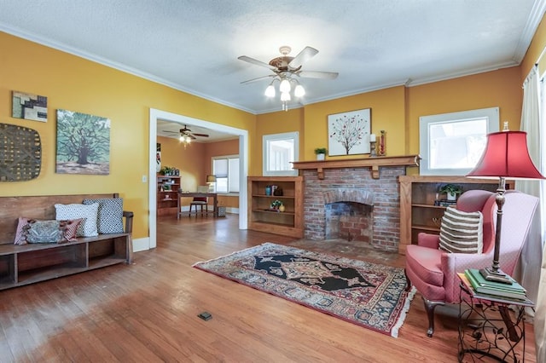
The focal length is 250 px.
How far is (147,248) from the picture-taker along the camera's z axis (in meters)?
4.18

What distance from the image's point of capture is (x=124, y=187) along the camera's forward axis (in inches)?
156

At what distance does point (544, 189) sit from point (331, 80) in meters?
3.10

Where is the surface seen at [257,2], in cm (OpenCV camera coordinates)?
(-15, -171, 244)

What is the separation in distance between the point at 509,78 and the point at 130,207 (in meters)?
6.00

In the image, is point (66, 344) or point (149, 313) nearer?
point (66, 344)

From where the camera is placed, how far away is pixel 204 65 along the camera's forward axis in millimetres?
3797

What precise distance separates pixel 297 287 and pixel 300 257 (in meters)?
1.05

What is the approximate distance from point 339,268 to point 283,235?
222cm

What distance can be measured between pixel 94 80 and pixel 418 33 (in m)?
4.27

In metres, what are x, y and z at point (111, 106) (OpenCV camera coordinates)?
(-2.41, -1.11, 3.79)

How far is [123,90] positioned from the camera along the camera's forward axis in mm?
3922

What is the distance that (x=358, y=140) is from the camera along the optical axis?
4789 mm

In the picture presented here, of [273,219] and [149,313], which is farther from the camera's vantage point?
[273,219]

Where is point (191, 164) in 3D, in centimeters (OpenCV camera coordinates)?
(-315, -64, 983)

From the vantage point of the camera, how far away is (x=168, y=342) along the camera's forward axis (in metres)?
1.81

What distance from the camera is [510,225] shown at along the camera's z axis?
197 centimetres

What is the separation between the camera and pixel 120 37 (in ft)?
10.1

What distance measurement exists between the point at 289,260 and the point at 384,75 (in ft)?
10.7

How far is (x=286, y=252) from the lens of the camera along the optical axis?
405cm

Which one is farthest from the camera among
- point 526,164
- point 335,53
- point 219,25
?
point 335,53

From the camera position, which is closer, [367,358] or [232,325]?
[367,358]

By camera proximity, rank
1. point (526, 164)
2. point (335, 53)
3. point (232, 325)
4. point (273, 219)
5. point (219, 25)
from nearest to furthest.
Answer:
point (526, 164) < point (232, 325) < point (219, 25) < point (335, 53) < point (273, 219)
